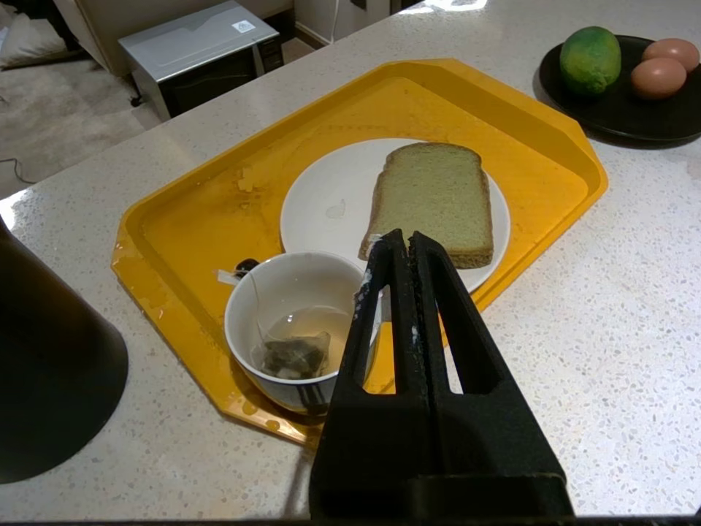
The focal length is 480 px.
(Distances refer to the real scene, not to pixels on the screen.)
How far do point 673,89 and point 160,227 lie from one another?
55.5 centimetres

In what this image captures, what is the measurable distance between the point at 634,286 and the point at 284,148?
35.8cm

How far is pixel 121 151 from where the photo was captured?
20.14 inches

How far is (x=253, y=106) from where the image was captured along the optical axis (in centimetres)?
55.4

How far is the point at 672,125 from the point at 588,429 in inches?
14.31

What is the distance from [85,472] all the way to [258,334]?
5.98 inches

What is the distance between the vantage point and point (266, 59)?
70.46 inches

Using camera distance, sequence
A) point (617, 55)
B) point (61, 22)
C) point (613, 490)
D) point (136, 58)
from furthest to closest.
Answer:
point (61, 22) → point (136, 58) → point (617, 55) → point (613, 490)

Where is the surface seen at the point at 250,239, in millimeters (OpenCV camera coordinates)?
(-89, -21, 433)

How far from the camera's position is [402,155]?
0.46 m

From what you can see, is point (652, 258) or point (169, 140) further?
point (169, 140)

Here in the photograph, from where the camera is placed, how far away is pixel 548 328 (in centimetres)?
37.2

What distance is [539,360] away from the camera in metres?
0.36

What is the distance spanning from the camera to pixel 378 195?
0.43 m

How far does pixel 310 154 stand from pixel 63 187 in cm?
24.9

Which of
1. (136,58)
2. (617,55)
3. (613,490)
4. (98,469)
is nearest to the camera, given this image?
(613,490)

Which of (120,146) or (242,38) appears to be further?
(242,38)

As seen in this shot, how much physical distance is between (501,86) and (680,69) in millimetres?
193

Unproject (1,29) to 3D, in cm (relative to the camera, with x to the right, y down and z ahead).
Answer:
(-154.2, -103.2, 214.9)

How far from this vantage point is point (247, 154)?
0.50 m

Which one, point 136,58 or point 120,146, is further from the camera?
point 136,58

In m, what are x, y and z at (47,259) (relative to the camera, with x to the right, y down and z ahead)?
(-0.270, -0.003, 0.431)

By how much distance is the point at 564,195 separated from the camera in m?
0.46
